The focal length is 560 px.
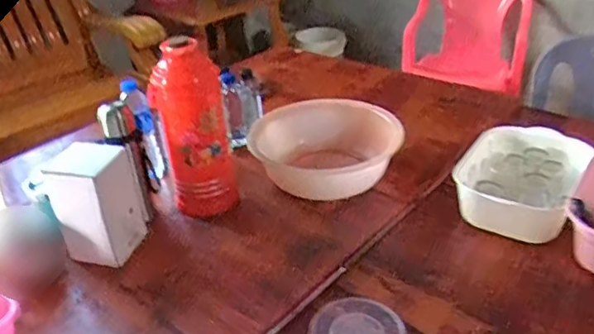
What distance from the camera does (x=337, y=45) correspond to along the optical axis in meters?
2.442

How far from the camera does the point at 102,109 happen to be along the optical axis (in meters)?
1.045

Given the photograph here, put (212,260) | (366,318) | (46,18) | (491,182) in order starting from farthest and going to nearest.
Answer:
(46,18) → (491,182) → (212,260) → (366,318)

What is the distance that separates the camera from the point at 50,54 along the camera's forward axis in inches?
96.24

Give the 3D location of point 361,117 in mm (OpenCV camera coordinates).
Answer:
(141, -107, 1208)

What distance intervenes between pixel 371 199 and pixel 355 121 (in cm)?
19.6

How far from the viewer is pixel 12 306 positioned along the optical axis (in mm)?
874

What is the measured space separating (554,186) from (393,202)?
303mm

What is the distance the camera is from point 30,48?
2409mm

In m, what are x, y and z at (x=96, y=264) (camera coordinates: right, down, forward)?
(-0.363, 0.178, 1.011)

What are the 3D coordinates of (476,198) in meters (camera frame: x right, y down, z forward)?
(0.319, 0.055, 0.989)

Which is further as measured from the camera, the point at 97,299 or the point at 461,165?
the point at 461,165

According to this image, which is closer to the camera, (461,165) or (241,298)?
(241,298)

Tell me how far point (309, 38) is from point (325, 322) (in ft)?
6.378

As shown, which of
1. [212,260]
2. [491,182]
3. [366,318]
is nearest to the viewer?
[366,318]

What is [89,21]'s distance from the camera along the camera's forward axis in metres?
2.410

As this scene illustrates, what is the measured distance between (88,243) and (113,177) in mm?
133

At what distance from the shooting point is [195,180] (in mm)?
1098

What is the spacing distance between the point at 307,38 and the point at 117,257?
6.073 ft

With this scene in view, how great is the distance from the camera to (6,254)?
38.64 inches

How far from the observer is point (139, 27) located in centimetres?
200.6

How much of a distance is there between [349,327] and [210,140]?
0.434m

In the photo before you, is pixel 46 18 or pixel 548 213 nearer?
pixel 548 213
